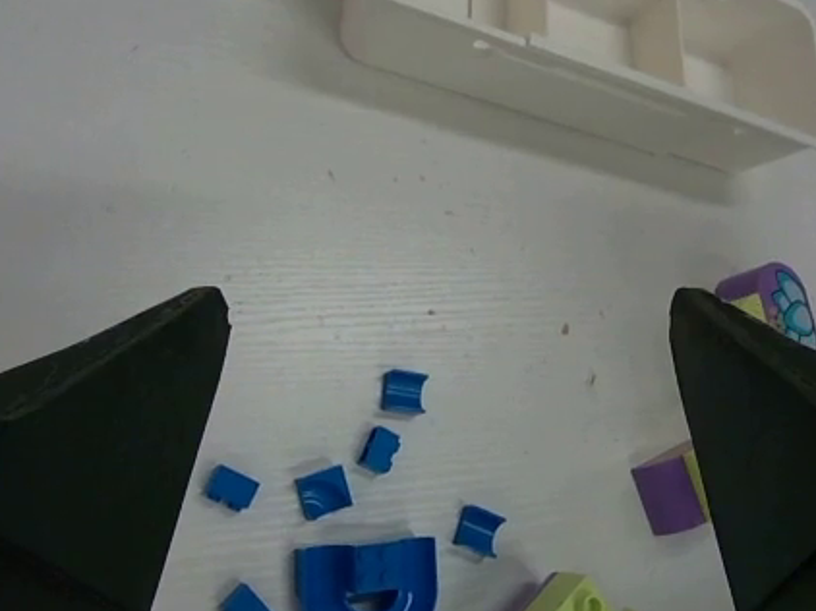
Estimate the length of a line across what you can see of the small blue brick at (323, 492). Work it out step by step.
Physical size ≈ 1.8 cm
Edges: (298, 501), (348, 484)
Size in pixels = √((348 - 298)² + (501 - 484)²) = 53 px
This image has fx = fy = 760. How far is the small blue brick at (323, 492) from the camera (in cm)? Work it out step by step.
Depth = focal length × physical size / size in pixels = 760 × 1.8 / 53 = 25.8 cm
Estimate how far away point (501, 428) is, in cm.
32.8
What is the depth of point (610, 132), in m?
0.404
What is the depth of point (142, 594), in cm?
11.3
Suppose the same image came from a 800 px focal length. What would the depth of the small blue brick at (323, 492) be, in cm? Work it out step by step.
Depth = focal length × physical size / size in pixels = 800 × 1.8 / 53 = 27.2 cm
